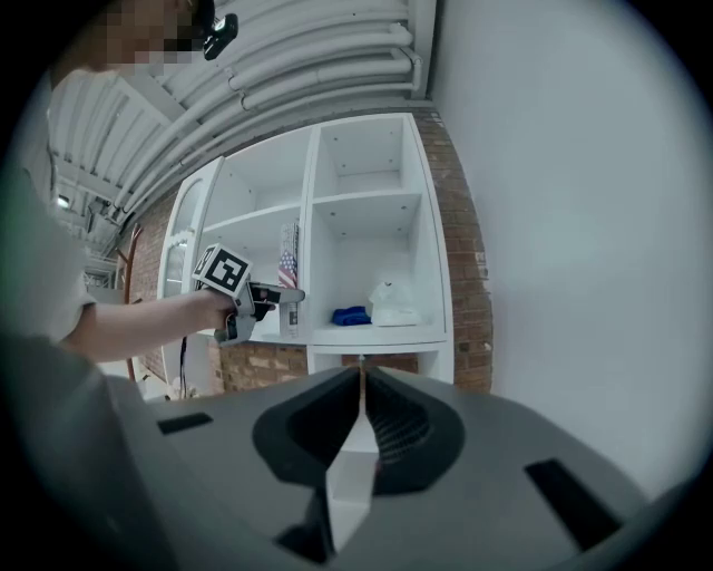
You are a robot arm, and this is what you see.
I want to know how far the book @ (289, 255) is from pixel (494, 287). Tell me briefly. Roughly 71.2 cm in a straight line.
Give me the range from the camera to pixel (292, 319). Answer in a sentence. The depth is 33.2 cm.
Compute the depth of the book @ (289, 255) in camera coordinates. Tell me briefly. Depth: 34.8 cm.
